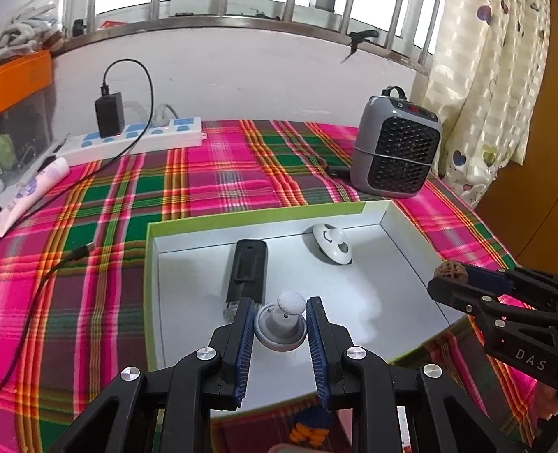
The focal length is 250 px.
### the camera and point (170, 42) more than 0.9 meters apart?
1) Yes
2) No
2

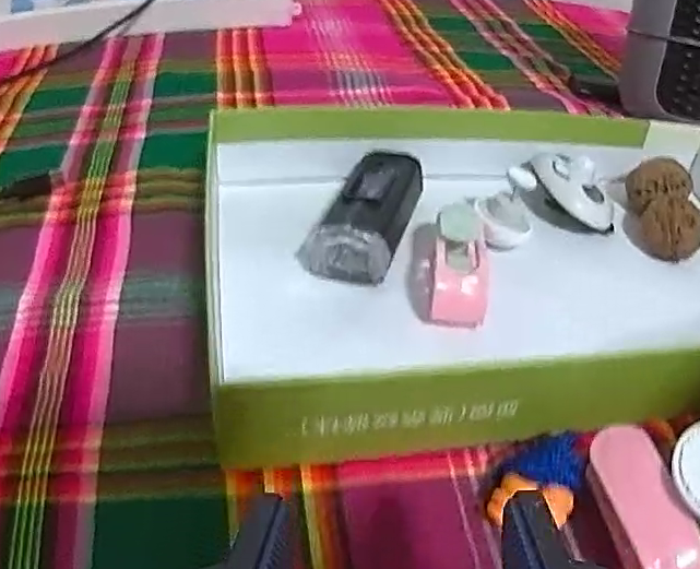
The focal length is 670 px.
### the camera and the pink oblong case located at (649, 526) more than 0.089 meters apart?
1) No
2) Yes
2

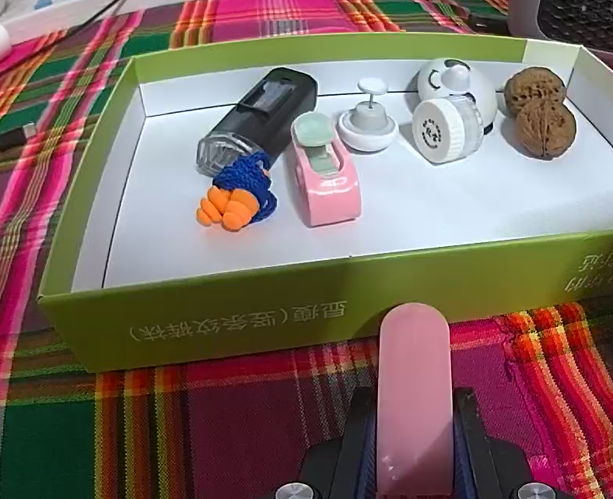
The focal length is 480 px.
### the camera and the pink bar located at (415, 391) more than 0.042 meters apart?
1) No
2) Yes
2

